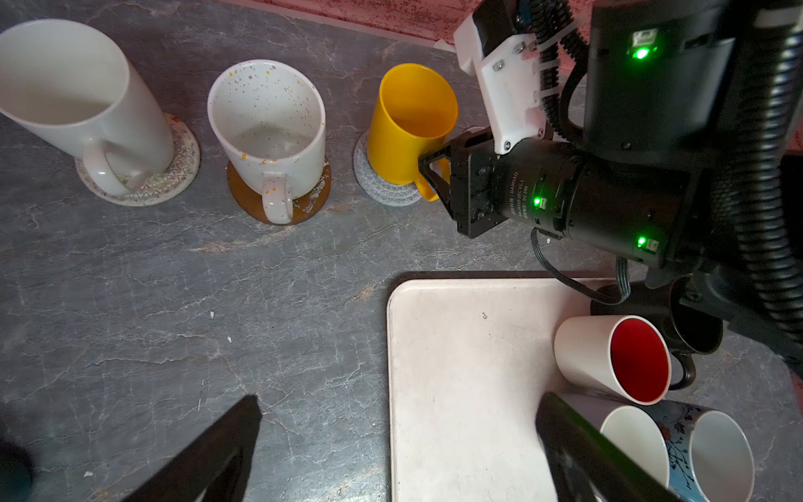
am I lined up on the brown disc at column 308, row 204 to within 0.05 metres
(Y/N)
N
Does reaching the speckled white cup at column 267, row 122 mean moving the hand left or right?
left
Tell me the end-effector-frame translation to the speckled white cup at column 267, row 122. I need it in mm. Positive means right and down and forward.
(-140, -65, 265)
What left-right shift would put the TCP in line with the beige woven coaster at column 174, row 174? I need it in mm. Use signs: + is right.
-235
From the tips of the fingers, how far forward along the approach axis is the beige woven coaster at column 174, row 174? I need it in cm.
23.6
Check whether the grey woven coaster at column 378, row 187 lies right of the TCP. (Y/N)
N
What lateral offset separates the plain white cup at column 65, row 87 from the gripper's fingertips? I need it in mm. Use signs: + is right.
-274
